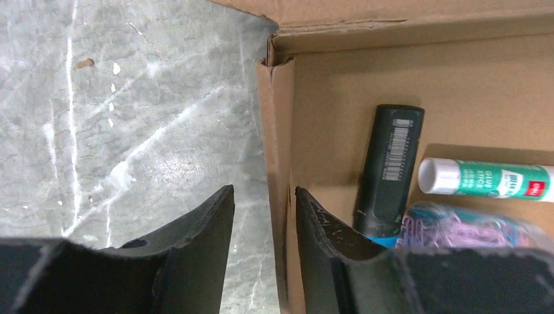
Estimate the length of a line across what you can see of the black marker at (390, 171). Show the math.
Real size ≈ 2.5 cm
Edges: (364, 166), (411, 176)
Size in the image = sqrt((411 - 364)^2 + (176 - 166)^2) = 48 px
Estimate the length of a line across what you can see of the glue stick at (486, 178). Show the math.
Real size ≈ 1.8 cm
Edges: (485, 196), (487, 162)
Size in the image = sqrt((487 - 485)^2 + (196 - 162)^2) = 34 px
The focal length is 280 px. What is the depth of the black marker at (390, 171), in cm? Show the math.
Distance from the camera = focal length * real size / size in the image = 280 * 2.5 / 48 = 14.6 cm
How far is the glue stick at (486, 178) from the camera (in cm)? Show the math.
Distance from the camera = focal length * real size / size in the image = 280 * 1.8 / 34 = 14.8 cm
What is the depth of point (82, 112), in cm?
15.2
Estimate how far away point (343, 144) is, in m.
0.155
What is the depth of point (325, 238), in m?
0.082
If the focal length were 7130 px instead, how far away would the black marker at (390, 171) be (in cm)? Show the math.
Distance from the camera = focal length * real size / size in the image = 7130 * 2.5 / 48 = 371.4 cm
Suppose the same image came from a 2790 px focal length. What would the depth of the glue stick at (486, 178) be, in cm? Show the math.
Distance from the camera = focal length * real size / size in the image = 2790 * 1.8 / 34 = 147.7 cm
